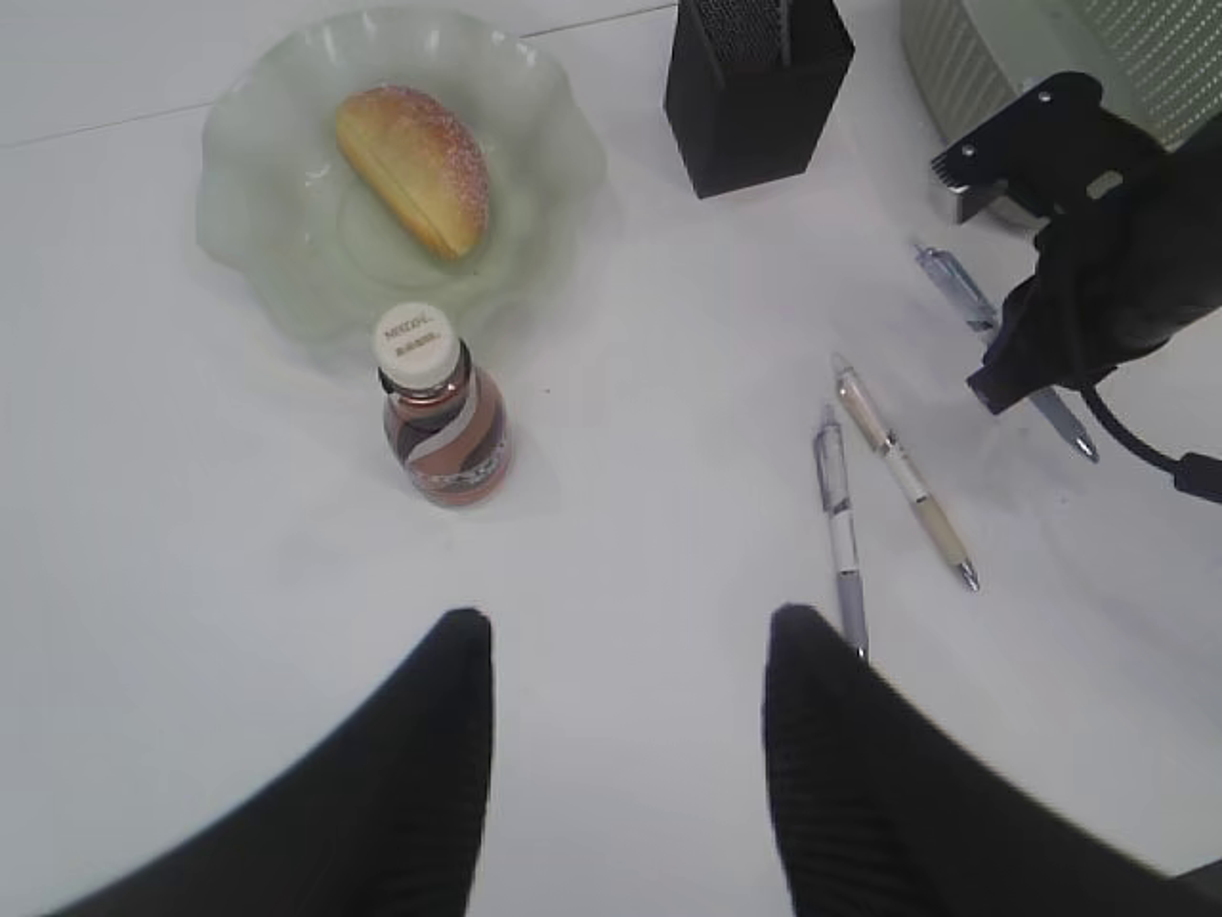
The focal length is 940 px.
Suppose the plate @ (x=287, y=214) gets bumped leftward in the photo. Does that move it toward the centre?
No.
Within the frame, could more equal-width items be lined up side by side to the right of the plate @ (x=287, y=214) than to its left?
Yes.
